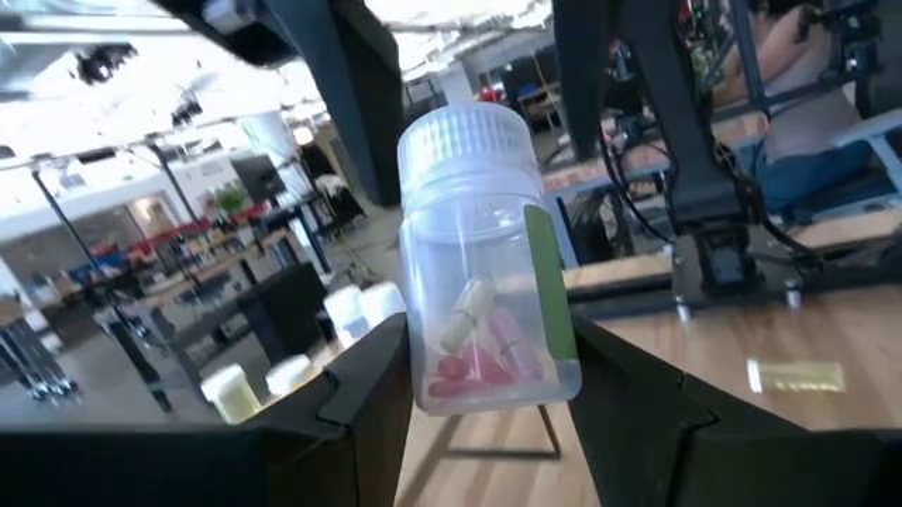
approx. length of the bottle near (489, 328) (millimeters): 68
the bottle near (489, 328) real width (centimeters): 3.4
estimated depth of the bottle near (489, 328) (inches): 3.6
